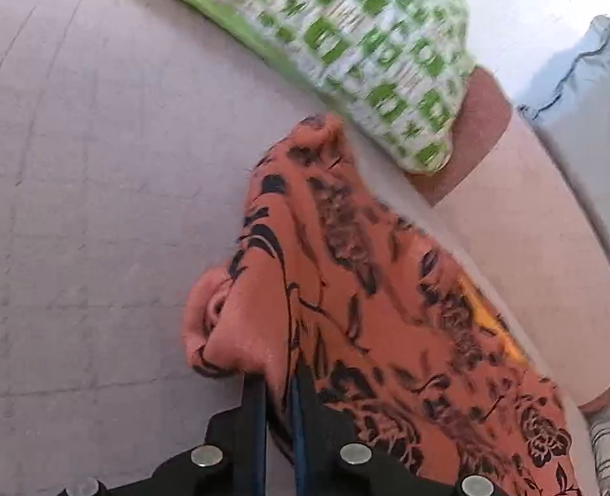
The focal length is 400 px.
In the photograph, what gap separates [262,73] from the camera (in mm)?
401

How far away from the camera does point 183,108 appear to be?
0.898 feet

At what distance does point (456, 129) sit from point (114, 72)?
493 millimetres

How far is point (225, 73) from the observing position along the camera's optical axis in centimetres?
34.9

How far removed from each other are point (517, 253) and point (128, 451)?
644 mm

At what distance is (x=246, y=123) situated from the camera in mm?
319

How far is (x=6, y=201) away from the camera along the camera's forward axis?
0.140m

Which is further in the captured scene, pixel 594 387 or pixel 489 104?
pixel 594 387

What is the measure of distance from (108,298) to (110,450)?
0.214ft

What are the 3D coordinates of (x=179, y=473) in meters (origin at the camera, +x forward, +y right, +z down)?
(0.067, -0.025, 0.045)

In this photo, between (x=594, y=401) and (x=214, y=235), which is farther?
(x=594, y=401)

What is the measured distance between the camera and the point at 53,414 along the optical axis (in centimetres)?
11.1

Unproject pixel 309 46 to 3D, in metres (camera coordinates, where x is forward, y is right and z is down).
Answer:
(0.377, 0.008, -0.210)

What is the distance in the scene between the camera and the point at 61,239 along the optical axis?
15.2cm

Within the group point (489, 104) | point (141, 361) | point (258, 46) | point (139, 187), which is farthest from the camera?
point (489, 104)

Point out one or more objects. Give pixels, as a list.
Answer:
- orange floral garment [378, 284]

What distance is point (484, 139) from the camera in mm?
562

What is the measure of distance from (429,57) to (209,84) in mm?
257
